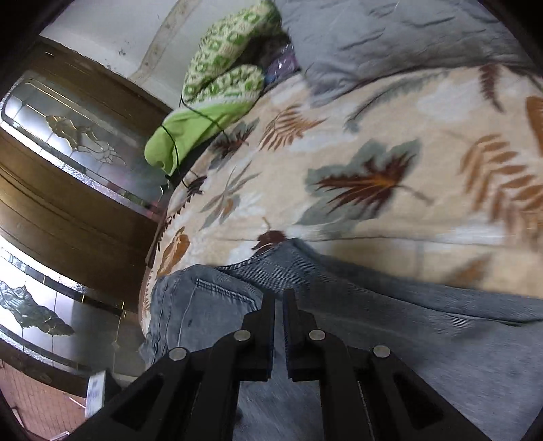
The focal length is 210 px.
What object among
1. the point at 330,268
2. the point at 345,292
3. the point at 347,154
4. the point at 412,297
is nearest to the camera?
the point at 412,297

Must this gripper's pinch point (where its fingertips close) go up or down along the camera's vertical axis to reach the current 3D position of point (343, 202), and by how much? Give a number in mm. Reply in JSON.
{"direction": "up", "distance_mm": 76}

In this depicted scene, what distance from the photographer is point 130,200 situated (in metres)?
0.803

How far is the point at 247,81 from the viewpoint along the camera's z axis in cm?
41.5

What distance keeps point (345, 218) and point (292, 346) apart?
0.505 feet

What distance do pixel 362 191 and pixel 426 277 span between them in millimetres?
111

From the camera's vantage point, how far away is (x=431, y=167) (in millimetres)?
156

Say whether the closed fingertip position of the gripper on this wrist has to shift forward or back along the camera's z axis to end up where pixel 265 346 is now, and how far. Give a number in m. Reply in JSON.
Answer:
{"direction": "back", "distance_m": 0.052}

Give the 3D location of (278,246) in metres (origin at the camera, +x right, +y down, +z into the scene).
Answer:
(0.003, 0.008, 0.220)

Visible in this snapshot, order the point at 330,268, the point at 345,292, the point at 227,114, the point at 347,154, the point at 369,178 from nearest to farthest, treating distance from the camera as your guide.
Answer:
1. the point at 345,292
2. the point at 330,268
3. the point at 369,178
4. the point at 347,154
5. the point at 227,114

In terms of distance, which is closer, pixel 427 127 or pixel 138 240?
pixel 427 127

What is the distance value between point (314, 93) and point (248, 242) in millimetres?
320

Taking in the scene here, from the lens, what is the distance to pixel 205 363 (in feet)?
0.214

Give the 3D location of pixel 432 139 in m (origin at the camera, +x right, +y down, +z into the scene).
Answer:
(0.174, -0.110, 0.162)

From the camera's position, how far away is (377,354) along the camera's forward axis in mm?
62

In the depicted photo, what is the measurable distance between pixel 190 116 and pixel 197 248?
1.155ft

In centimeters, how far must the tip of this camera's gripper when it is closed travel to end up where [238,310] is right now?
8.9

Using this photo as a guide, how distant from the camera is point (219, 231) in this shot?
314 mm

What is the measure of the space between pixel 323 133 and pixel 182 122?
39.5 cm

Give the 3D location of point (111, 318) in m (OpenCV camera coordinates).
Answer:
(-0.776, 0.373, 0.708)

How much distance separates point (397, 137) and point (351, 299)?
0.193 meters

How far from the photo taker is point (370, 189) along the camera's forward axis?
19.5 cm

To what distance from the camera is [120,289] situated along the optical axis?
757 mm

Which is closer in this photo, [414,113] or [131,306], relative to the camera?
[414,113]

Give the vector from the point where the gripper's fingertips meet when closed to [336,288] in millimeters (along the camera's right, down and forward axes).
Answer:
(48, 3, 31)

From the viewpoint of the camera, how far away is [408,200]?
0.534 ft

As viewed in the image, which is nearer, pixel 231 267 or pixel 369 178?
pixel 369 178
